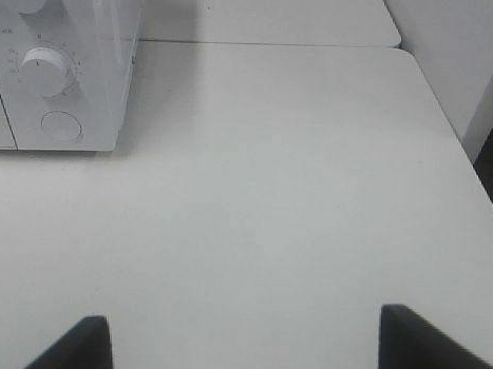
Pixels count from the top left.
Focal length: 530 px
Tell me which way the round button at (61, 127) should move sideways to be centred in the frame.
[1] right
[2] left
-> 1
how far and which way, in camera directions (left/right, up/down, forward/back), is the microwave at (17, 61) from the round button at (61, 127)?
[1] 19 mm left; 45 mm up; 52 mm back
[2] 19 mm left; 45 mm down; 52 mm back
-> 1
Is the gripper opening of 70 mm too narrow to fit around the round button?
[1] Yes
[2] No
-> 2
